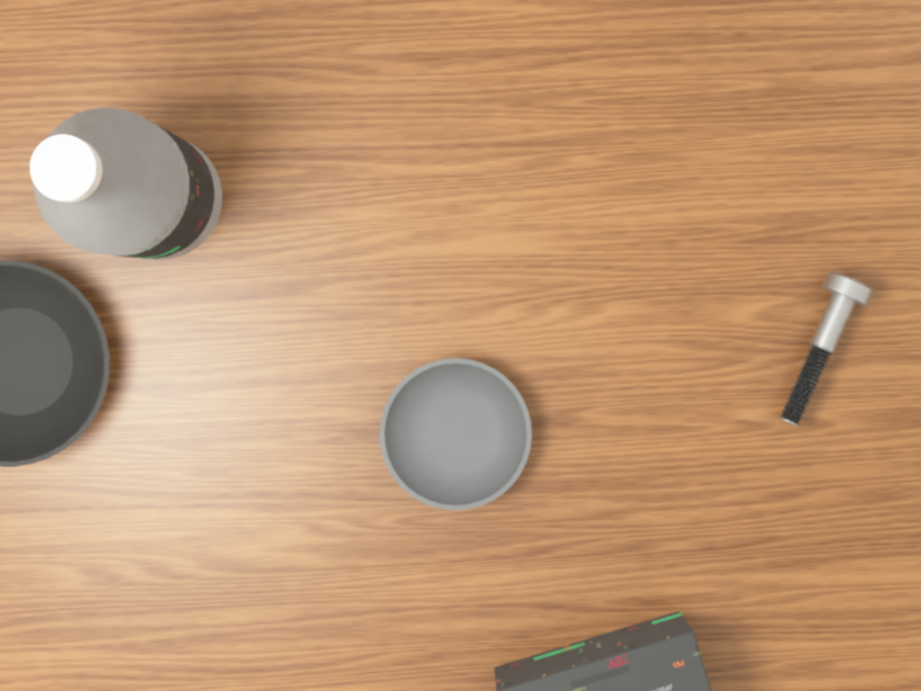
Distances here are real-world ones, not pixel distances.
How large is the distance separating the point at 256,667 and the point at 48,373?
0.723ft

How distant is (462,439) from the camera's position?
4.003 feet

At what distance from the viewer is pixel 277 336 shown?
1222 mm

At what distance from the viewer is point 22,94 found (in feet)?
3.994

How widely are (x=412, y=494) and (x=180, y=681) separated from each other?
18.7cm

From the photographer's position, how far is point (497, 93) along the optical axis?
1218 mm

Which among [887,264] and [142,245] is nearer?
[142,245]

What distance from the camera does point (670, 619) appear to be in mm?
1208

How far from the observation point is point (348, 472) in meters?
1.225

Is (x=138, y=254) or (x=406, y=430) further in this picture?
(x=406, y=430)

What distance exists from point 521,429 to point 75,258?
29.1cm

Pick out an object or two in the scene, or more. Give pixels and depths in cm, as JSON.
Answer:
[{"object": "bowl", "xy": [455, 434], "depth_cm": 122.0}, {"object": "bottle", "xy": [125, 186], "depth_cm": 98.8}]

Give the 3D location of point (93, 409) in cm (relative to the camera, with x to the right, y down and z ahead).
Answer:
(-21.7, 3.8, 118.4)

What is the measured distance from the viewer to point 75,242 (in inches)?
40.49

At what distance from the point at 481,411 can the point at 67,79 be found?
0.323m

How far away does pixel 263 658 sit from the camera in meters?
1.228

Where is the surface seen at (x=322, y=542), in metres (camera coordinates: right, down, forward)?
(-0.085, 0.121, 1.226)
